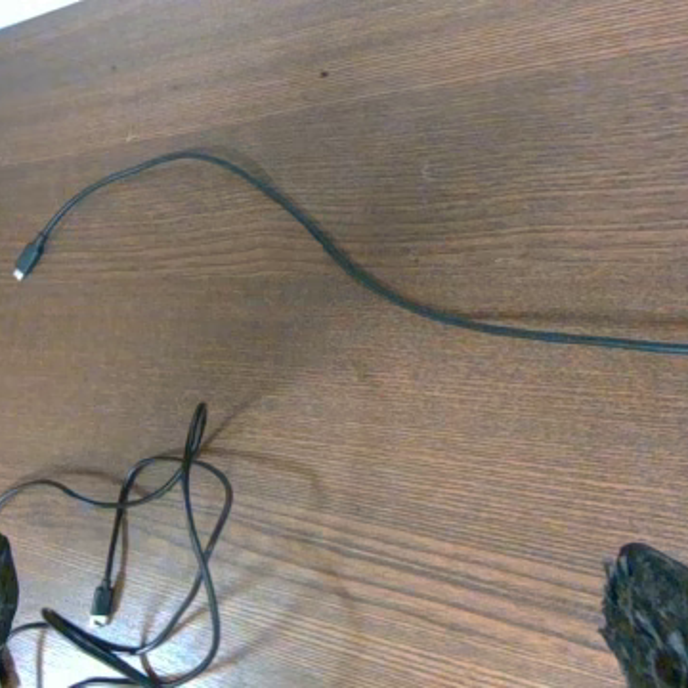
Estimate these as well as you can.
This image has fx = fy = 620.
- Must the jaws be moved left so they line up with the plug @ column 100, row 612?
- yes
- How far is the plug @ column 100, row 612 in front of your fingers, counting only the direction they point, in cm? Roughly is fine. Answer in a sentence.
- The axial distance from the jaws to the plug @ column 100, row 612 is 19 cm.
